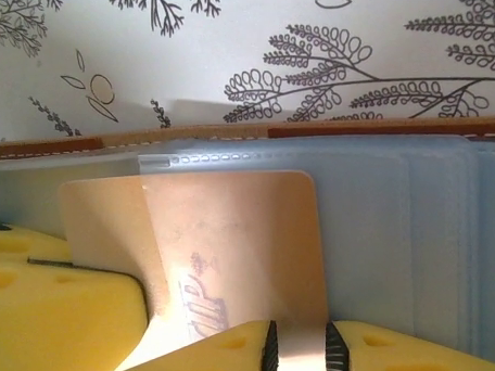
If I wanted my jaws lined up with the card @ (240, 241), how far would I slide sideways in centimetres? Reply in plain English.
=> 1.4 cm to the left, approximately.
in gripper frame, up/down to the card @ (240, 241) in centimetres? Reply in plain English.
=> Around 2.3 cm up, I think.
